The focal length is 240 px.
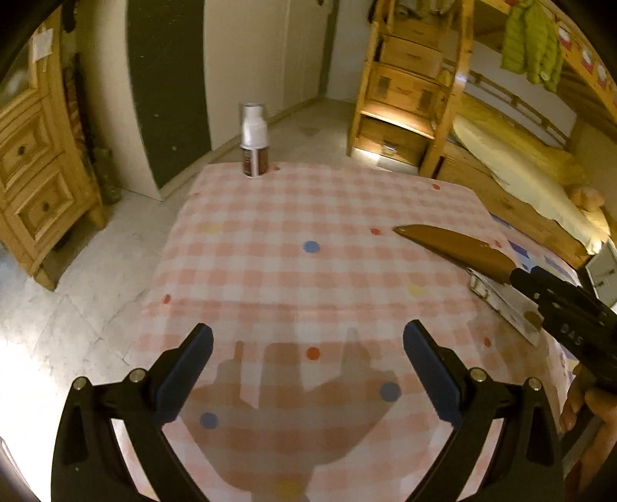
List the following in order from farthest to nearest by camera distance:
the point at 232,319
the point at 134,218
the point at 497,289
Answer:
the point at 134,218 > the point at 497,289 > the point at 232,319

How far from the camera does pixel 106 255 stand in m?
0.68

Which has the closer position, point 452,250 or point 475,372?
point 475,372

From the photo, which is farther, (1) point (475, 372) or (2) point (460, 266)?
(2) point (460, 266)

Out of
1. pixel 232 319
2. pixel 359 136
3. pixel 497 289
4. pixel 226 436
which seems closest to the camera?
pixel 226 436

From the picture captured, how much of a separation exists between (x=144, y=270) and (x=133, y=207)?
41.2 cm

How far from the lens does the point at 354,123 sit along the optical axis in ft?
3.61

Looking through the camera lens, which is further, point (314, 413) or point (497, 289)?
point (497, 289)

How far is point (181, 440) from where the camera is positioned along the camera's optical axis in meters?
0.10

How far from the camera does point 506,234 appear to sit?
980 millimetres

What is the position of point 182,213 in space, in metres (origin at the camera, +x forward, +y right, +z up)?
(0.244, -0.145, 0.055)

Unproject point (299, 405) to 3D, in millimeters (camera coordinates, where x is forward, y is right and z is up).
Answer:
(132, -6, -92)

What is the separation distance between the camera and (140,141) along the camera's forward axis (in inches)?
25.34

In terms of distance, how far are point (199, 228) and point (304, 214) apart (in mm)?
110

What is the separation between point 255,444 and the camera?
11.2 cm

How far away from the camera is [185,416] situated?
0.12 m

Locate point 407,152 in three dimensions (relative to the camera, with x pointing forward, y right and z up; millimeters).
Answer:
(1201, 587, 638)

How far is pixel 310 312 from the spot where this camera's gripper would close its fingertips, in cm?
4.5

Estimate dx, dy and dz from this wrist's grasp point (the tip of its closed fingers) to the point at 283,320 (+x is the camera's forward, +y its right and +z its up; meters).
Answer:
(0.039, -0.018, -0.008)

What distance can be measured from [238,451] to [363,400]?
88 millimetres

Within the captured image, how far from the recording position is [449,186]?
330 mm

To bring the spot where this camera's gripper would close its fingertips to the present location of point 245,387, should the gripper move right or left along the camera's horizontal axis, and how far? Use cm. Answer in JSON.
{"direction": "left", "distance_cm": 4.0}

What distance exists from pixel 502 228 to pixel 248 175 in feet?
4.56

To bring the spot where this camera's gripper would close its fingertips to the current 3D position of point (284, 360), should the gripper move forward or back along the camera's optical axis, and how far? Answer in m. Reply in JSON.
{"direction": "forward", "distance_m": 0.020}

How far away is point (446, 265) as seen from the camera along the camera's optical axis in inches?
8.55

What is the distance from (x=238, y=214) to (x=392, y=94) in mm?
1462

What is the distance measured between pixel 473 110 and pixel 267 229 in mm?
2232
